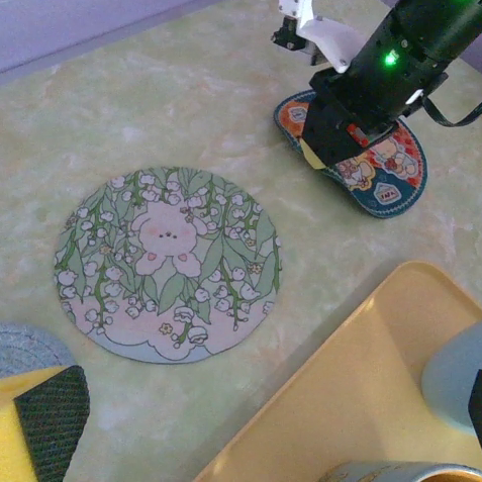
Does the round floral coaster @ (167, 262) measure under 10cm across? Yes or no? No
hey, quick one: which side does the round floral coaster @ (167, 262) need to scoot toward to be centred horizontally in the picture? right
